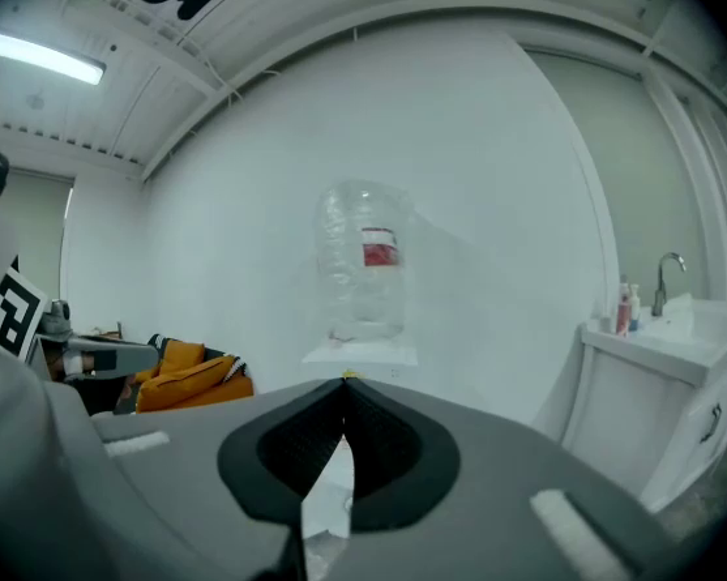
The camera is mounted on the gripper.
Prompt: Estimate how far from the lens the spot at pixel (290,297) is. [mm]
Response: That's 750 mm.

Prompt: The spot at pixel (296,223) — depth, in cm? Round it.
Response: Around 72 cm.

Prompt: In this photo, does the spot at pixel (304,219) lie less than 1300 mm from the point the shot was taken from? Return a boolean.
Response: True

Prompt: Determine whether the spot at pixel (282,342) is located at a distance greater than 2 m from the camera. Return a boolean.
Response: False

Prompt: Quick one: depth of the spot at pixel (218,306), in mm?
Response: 880 mm.

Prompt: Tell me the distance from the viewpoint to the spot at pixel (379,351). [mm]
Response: It's about 539 mm away.

